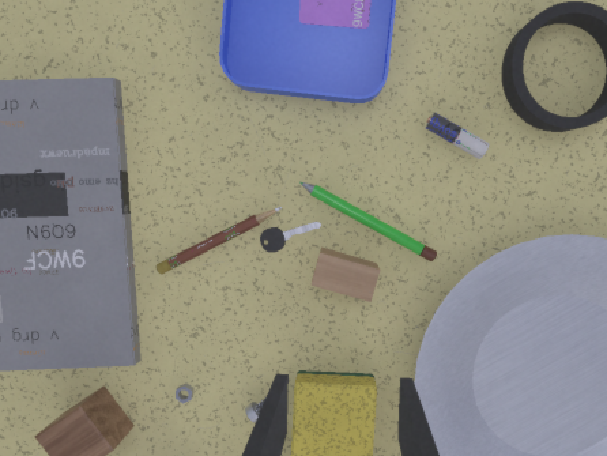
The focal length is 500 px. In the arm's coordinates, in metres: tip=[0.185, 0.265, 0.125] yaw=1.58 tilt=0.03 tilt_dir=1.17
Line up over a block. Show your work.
Block: pixel (346, 274)
Spot straight below the gripper: (337, 280)
Offset right in the image: about 0.006 m
Offset up in the image: about 0.006 m
Image right, in the arm's axes = (cos(yaw), sin(yaw)) = (cos(1.58), sin(1.58)) = (-0.009, 1.000)
Image up, in the arm's axes = (-sin(yaw), cos(yaw)) = (-1.000, -0.009)
Move = offset right * image right + offset up * image up = 0.006 * (-0.009, 1.000) + 0.006 * (-1.000, -0.009) = (-0.006, 0.006) m
Target = tip + move = (0.185, 0.265) + (-0.006, 0.006) = (0.179, 0.271) m
Length of the move = sqrt((-0.006)^2 + 0.006^2) = 0.008 m
Lined up to begin with (within 0.02 m)? 0.008 < 0.02, so yes
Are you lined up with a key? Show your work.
Key: pixel (281, 237)
Spot straight below the gripper: (337, 280)
Offset right in the image: about -0.046 m
Offset up in the image: about 0.028 m
Image right, in the arm's axes = (cos(yaw), sin(yaw)) = (cos(1.58), sin(1.58)) = (-0.009, 1.000)
Image up, in the arm's axes = (-sin(yaw), cos(yaw)) = (-1.000, -0.009)
Move = offset right * image right + offset up * image up = -0.046 * (-0.009, 1.000) + 0.028 * (-1.000, -0.009) = (-0.028, -0.046) m
Target = tip + move = (0.185, 0.265) + (-0.028, -0.046) = (0.157, 0.219) m
Length of the move = sqrt((-0.028)^2 + (-0.046)^2) = 0.054 m
Lined up (within 0.02 m)? 0.054 >= 0.02, so no
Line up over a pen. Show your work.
Pen: pixel (370, 221)
Spot straight below the gripper: (337, 280)
Offset right in the image: about 0.025 m
Offset up in the image: about 0.044 m
Image right, in the arm's axes = (cos(yaw), sin(yaw)) = (cos(1.58), sin(1.58)) = (-0.009, 1.000)
Image up, in the arm's axes = (-sin(yaw), cos(yaw)) = (-1.000, -0.009)
Move = offset right * image right + offset up * image up = 0.025 * (-0.009, 1.000) + 0.044 * (-1.000, -0.009) = (-0.044, 0.025) m
Target = tip + move = (0.185, 0.265) + (-0.044, 0.025) = (0.141, 0.290) m
Length of the move = sqrt((-0.044)^2 + 0.025^2) = 0.051 m
Lined up to begin with (within 0.02 m)? 0.051 >= 0.02, so no
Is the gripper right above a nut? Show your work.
Nut: pixel (181, 396)
Spot straight below the gripper: (337, 280)
Offset right in the image: about -0.124 m
Offset up in the image: about -0.106 m
Image right, in the arm's axes = (cos(yaw), sin(yaw)) = (cos(1.58), sin(1.58)) = (-0.009, 1.000)
Image up, in the arm's axes = (-sin(yaw), cos(yaw)) = (-1.000, -0.009)
Move = offset right * image right + offset up * image up = -0.124 * (-0.009, 1.000) + (-0.106) * (-1.000, -0.009) = (0.107, -0.123) m
Target = tip + move = (0.185, 0.265) + (0.107, -0.123) = (0.292, 0.142) m
Length of the move = sqrt(0.107^2 + (-0.123)^2) = 0.163 m
Lined up (within 0.02 m)? 0.163 >= 0.02, so no
